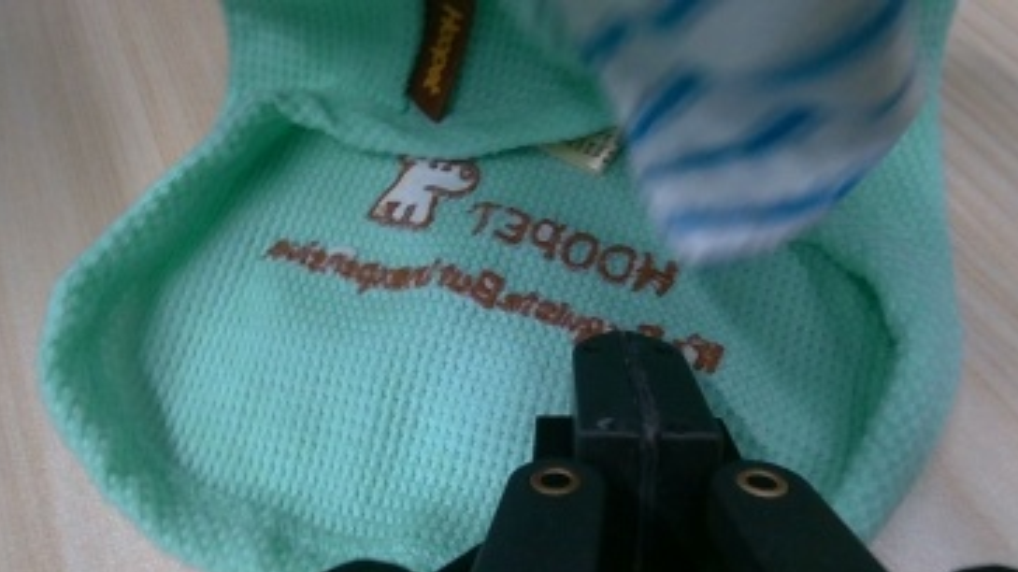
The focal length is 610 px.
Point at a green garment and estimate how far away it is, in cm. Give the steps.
Position in the image: (388, 365)
Opposite edges: (51, 301), (954, 301)
Apparent span = 954 - 51 = 903 px
Physical span: about 18.4 cm
Depth = focal length * physical span / apparent span = 610 * 18.4 / 903 = 12.4 cm
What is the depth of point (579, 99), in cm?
13.9
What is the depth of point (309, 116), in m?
0.14
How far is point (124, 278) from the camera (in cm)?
13.0
